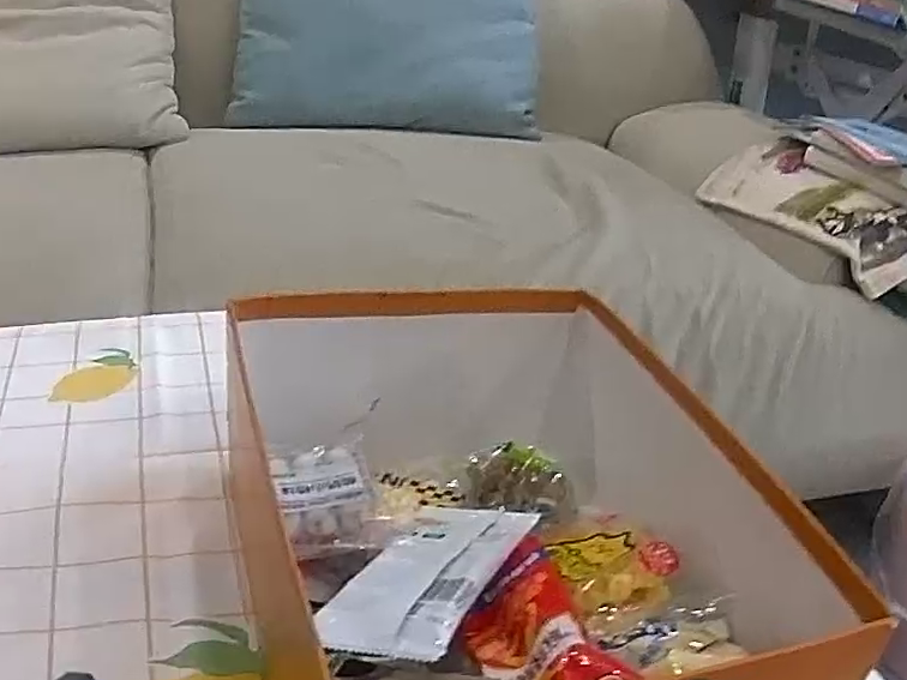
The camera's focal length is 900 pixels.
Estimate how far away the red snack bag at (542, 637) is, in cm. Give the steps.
Physical span ≈ 4.5 cm
Opposite edges: (488, 678), (575, 614)
Span in pixels = √((575 - 488)² + (678 - 614)²) = 108 px
Distance = focal length × physical span / span in pixels = 900 × 4.5 / 108 = 37.5 cm
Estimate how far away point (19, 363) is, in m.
0.64
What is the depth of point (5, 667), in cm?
39.6
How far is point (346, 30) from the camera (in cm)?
117.2
